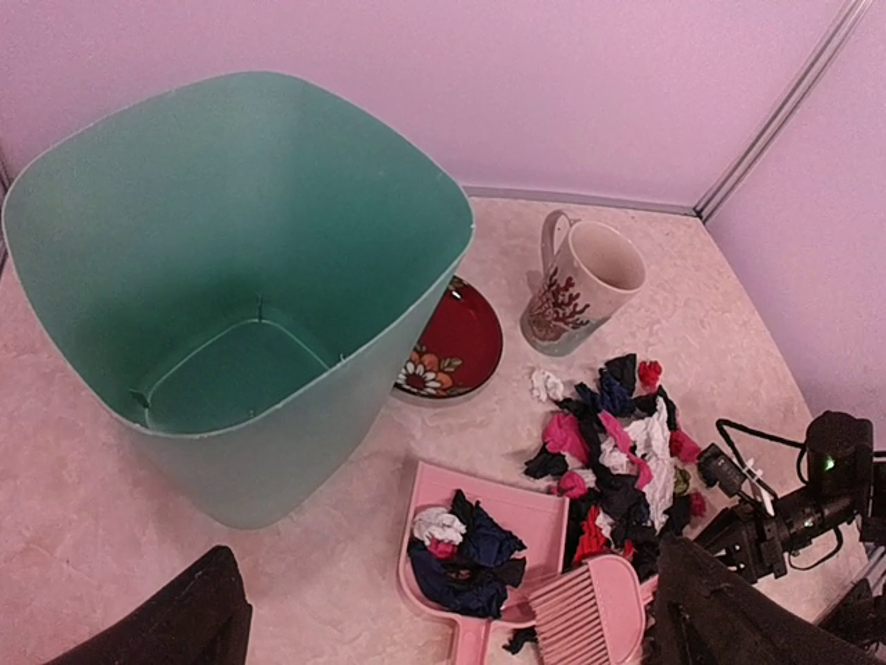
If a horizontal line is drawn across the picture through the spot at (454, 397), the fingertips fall below it.
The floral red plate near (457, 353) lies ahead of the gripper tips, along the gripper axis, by 382 mm.
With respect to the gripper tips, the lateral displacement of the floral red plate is 14 mm to the right.
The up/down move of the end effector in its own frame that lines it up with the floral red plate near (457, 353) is 154 mm down.
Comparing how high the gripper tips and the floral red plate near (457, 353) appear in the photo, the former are lower.
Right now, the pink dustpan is 350 mm from the gripper tips.
